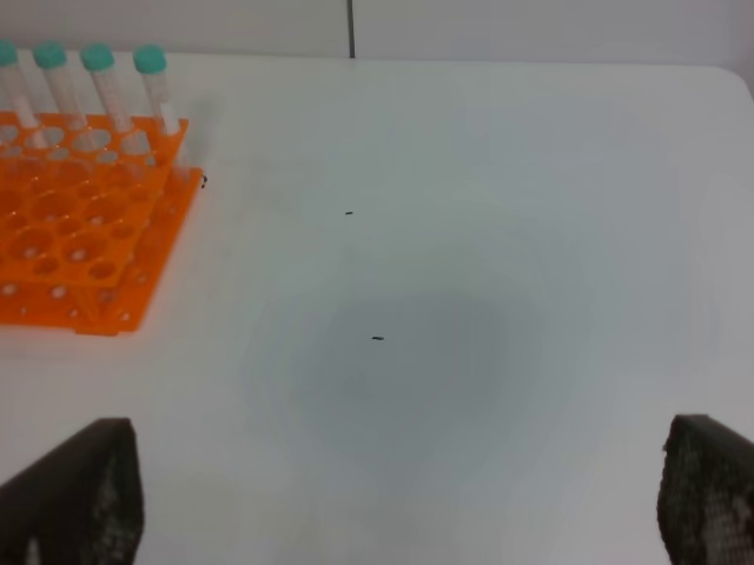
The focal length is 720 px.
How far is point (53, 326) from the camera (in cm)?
47.1
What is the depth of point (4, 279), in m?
0.438
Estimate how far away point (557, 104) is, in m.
0.641
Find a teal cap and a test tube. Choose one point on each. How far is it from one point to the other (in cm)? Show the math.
Teal cap: pixel (48, 53), depth ≈ 47.9 cm
Test tube: pixel (12, 77), depth ≈ 47.8 cm
Gap across the image ≈ 2.8 cm
Depth gap = 47.9 - 47.8 = 0.1 cm
Total distance = √(gap across the image² + depth gap²) = √(2.8² + 0.1²) = 2.8 cm
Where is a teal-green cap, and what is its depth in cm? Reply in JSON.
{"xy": [150, 55], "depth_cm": 48.0}
